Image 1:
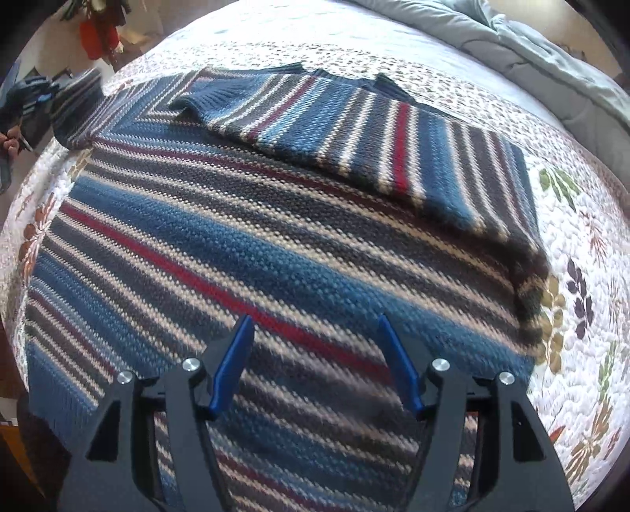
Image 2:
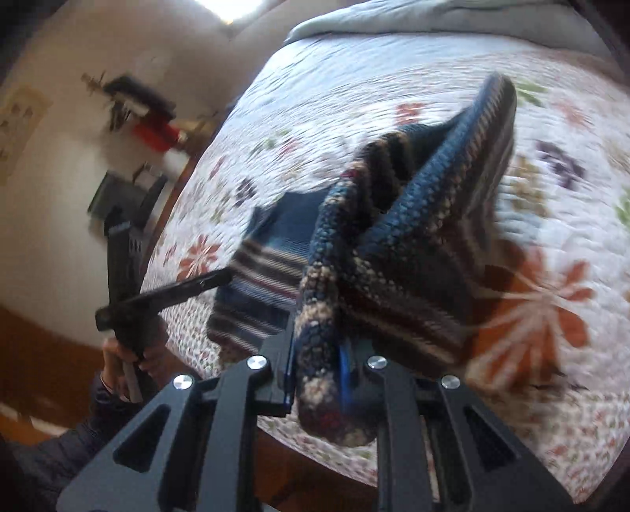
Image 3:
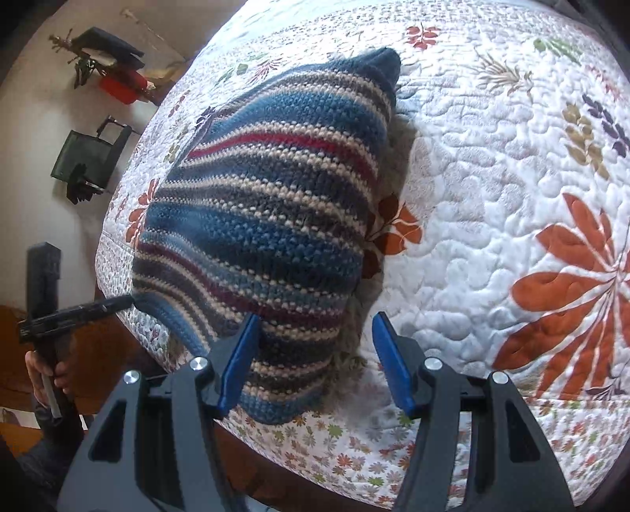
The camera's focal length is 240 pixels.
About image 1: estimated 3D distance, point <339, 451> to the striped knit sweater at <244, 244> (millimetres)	147
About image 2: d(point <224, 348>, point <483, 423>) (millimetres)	397
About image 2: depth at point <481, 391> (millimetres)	181
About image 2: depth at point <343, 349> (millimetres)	91
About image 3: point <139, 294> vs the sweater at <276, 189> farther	point <139, 294>
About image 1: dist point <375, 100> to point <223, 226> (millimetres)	206
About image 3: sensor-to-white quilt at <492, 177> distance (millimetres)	141
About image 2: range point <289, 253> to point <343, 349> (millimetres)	274
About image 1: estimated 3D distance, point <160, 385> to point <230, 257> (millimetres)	100
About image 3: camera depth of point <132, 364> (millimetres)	306
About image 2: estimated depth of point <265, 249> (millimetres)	389
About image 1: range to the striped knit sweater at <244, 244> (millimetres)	155
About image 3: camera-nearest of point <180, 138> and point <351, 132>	point <351, 132>
